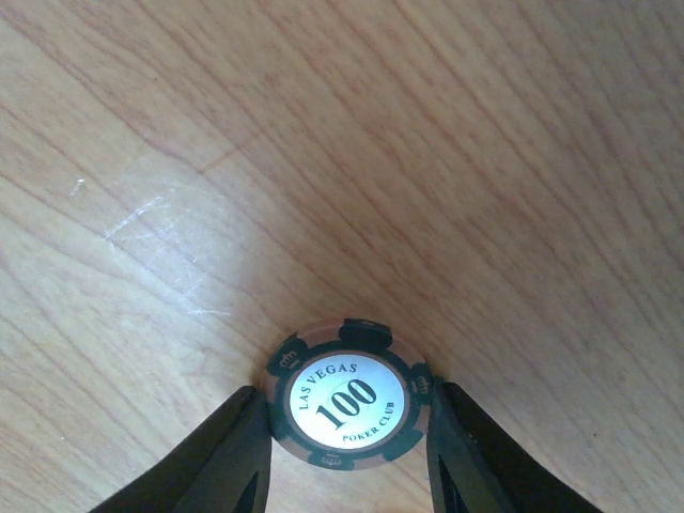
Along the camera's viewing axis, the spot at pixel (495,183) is 8.0 centimetres out.
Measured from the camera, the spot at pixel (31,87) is 7.5 centimetres away.
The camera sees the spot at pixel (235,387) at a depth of 9.6 centimetres.
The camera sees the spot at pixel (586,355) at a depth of 9.2 centimetres.
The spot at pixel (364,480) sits 10.5 centimetres from the camera.
